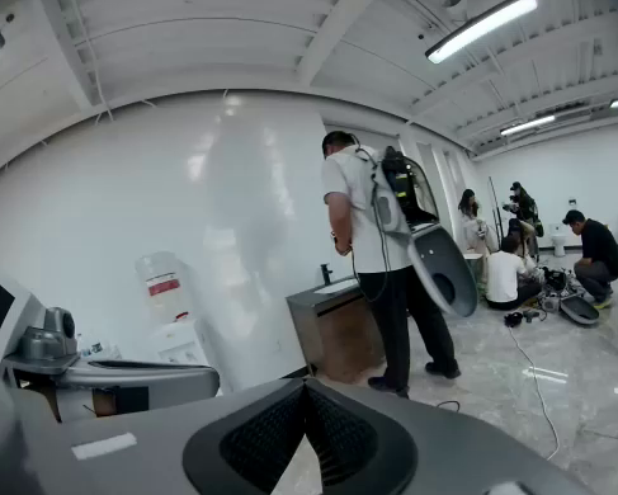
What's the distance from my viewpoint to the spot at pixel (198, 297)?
47.8 in.
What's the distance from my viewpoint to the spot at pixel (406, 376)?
36.2 in.
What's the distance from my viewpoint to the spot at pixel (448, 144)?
123.0 in.
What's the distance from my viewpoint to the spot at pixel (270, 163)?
62.7 in.
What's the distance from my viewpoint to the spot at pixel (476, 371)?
34.6 in.
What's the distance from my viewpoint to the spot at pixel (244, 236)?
55.7 in.
